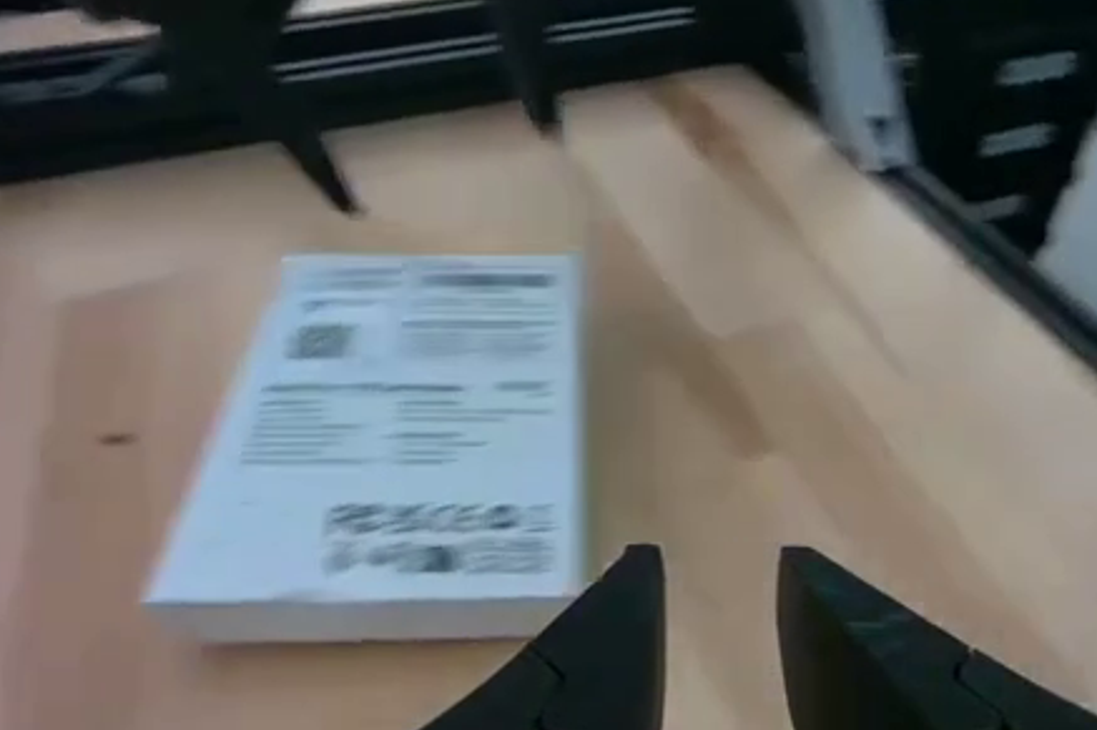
The range from the camera to the card at (395,447) is 19 cm.
A grasp on the card at (395,447) requires a jaw opening of about 9 cm.
